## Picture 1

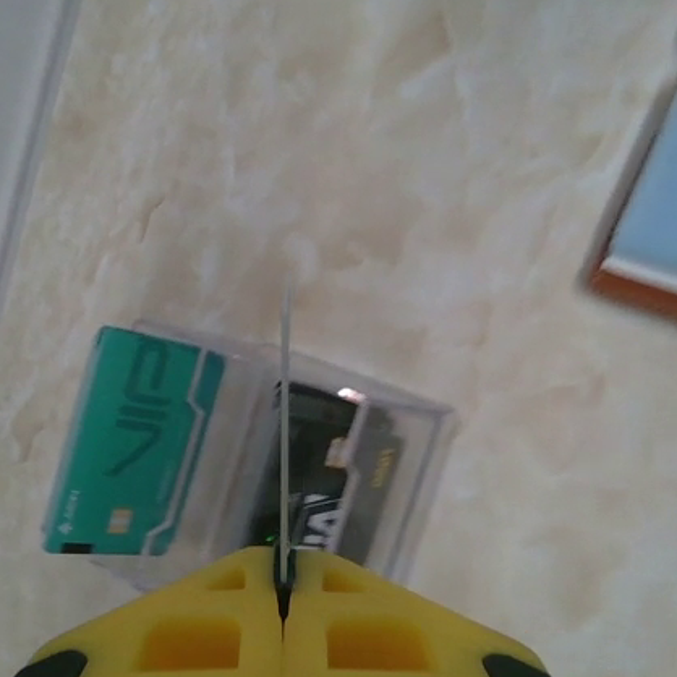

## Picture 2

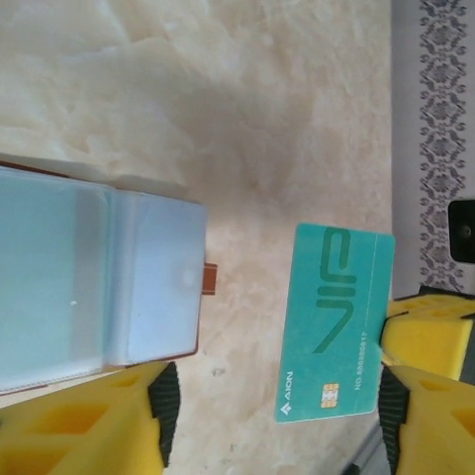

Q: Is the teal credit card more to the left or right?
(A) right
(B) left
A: A
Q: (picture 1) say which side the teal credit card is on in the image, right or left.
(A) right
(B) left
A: B
